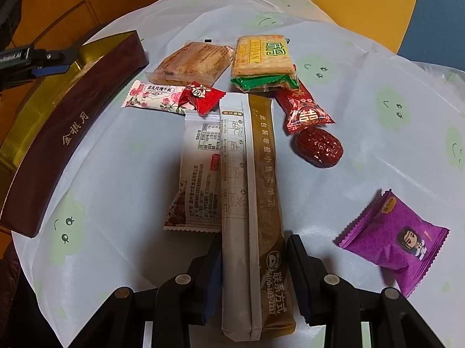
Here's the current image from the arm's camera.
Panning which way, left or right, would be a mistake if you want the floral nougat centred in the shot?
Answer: right
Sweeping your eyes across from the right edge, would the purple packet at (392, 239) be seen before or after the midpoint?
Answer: before
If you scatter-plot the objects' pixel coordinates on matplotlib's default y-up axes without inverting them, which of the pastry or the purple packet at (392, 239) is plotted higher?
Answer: the purple packet
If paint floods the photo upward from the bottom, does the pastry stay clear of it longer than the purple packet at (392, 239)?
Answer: yes
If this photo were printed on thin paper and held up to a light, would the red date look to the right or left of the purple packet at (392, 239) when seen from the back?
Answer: right
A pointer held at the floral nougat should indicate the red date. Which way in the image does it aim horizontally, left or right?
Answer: right
